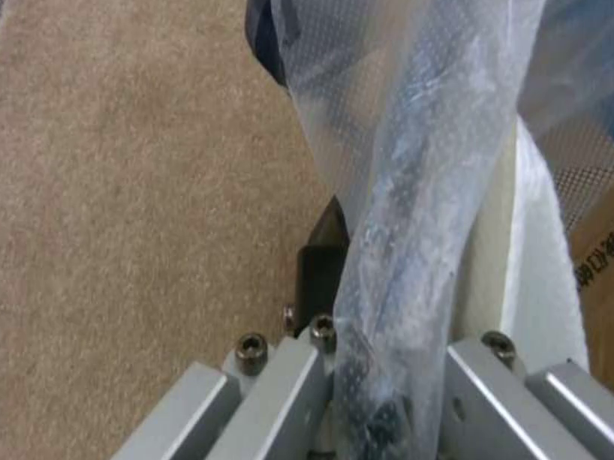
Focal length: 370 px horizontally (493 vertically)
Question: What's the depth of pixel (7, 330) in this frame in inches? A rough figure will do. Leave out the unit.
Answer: 12

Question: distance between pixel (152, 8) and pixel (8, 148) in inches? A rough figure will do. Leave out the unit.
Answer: 7

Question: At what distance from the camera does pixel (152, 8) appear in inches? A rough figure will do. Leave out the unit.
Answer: 17

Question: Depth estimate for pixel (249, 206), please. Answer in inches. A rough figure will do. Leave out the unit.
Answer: 14

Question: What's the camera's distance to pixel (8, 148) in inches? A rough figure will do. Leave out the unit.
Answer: 14

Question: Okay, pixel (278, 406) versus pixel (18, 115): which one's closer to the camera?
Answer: pixel (278, 406)

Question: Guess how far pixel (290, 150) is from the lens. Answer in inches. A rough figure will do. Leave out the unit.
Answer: 15

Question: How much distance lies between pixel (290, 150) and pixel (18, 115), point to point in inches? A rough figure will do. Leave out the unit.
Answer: 11

